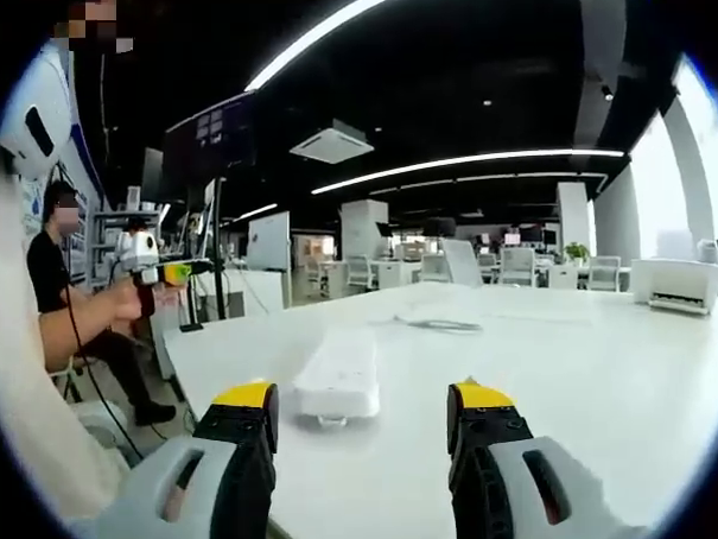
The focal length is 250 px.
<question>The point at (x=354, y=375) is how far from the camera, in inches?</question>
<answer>8.0 in.</answer>
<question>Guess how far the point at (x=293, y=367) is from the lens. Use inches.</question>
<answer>12.0 in.</answer>
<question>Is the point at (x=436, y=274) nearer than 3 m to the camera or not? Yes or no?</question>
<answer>No.</answer>
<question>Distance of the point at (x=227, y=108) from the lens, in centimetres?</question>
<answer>80.8 cm.</answer>
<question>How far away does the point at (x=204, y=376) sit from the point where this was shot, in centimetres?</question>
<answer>24.8 cm.</answer>
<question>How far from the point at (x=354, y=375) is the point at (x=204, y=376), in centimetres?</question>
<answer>19.8 cm.</answer>
